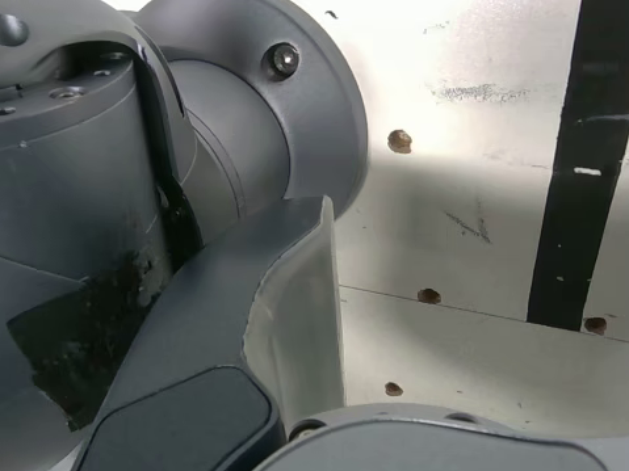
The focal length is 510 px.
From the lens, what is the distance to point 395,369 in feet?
0.817

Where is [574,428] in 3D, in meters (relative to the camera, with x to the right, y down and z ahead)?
(0.118, 0.087, 0.225)

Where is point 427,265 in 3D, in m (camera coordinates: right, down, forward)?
(0.046, 0.012, 0.208)

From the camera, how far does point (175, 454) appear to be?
2.51 inches

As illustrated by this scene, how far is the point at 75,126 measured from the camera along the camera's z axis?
0.089m

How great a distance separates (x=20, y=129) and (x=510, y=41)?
132mm

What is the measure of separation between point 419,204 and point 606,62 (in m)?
0.076

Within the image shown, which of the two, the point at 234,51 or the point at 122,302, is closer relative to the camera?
the point at 122,302

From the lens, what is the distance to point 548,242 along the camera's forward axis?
18.2 cm

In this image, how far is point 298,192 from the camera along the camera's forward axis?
0.189 metres

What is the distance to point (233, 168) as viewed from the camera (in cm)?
14.9

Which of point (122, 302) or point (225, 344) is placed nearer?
point (225, 344)

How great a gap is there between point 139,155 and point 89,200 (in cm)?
1.5

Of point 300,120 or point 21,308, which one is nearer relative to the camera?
point 21,308

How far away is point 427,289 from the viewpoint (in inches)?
8.45

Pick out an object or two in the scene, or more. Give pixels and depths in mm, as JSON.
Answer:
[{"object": "thin black strip", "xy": [594, 131], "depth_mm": 156}]

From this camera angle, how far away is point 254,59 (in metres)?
0.166

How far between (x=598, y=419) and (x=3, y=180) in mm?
236
